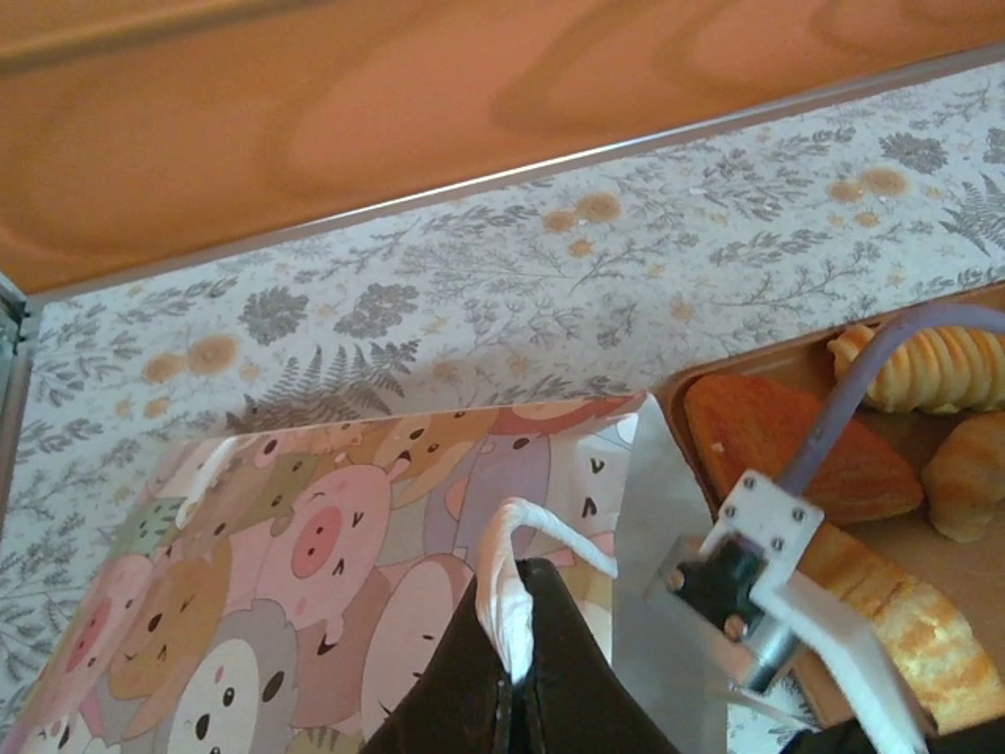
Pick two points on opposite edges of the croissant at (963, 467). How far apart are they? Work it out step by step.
Physical size ≈ 7.3 cm
Edge pixels: (963, 421), (963, 541)
Apparent size = 541 - 421 = 120 px
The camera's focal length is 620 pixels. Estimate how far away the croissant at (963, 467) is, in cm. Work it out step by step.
Depth = focal length · physical size / apparent size = 620 · 7.3 / 120 = 37.7 cm
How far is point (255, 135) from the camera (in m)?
0.526
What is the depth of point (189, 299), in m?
0.532
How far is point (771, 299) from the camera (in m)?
0.486
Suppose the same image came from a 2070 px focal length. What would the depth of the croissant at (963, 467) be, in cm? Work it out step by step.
Depth = focal length · physical size / apparent size = 2070 · 7.3 / 120 = 125.9 cm
